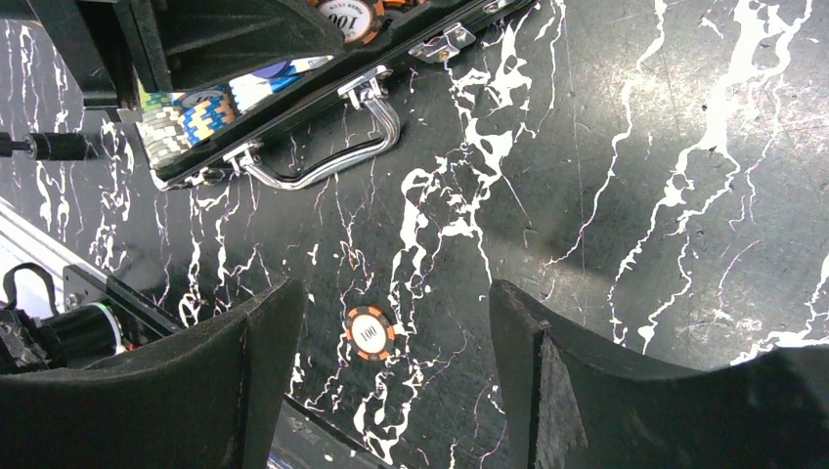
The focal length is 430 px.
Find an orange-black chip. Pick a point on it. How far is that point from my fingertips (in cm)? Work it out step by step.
Where the fingertips would meet: pixel (392, 289), depth ~ 14.9 cm
Orange-black chip: pixel (370, 331), depth ~ 29.2 cm
Ahead = object depth - fingertip depth = 29.2 - 14.9 = 14.3 cm
Right of the fingertips ~ -2.3 cm
Down from the fingertips ~ 4.6 cm
Total distance = sqrt(ahead**2 + right**2 + down**2) = sqrt(14.3**2 + (-2.3)**2 + 4.6**2) = 15.2 cm
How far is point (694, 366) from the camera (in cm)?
21.0
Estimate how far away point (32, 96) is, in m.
0.447
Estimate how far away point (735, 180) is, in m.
0.184
